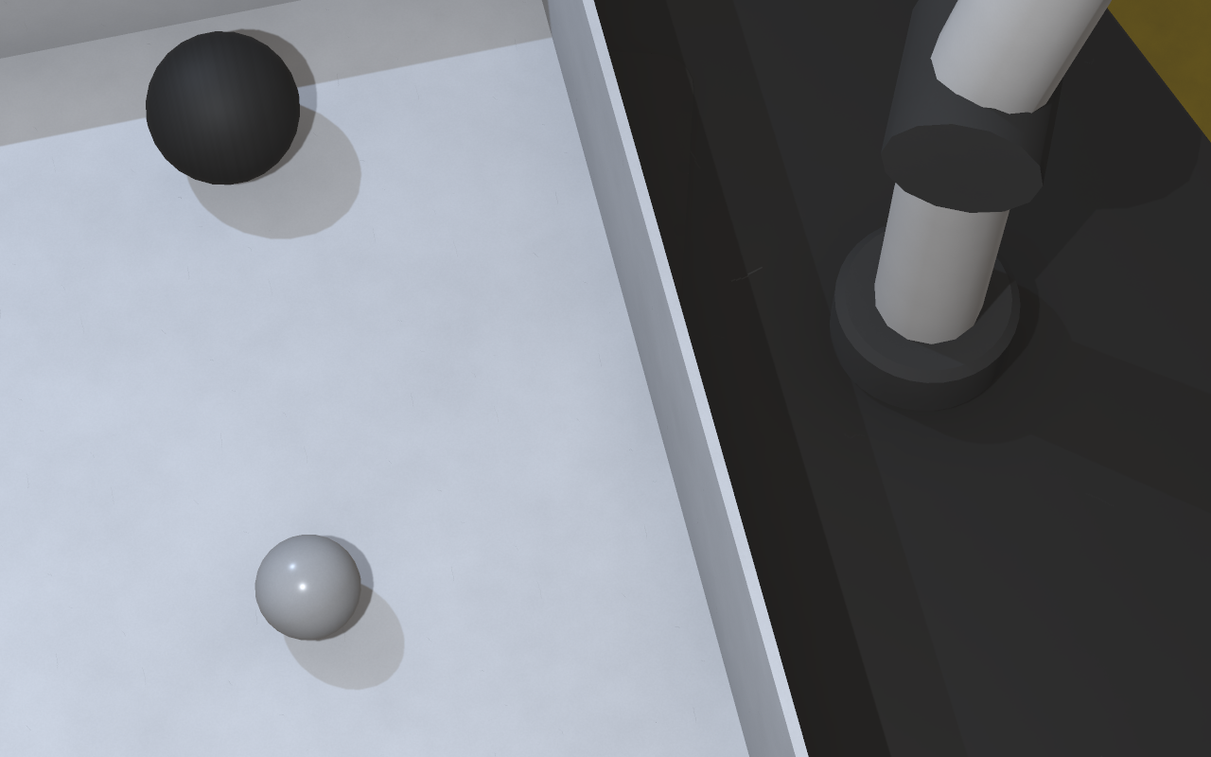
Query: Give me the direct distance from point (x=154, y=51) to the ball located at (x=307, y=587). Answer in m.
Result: roughly 0.294 metres
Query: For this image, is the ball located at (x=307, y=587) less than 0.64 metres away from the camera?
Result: no
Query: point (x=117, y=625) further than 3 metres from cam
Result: no
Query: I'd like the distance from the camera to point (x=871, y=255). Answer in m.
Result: roughly 1.182 metres
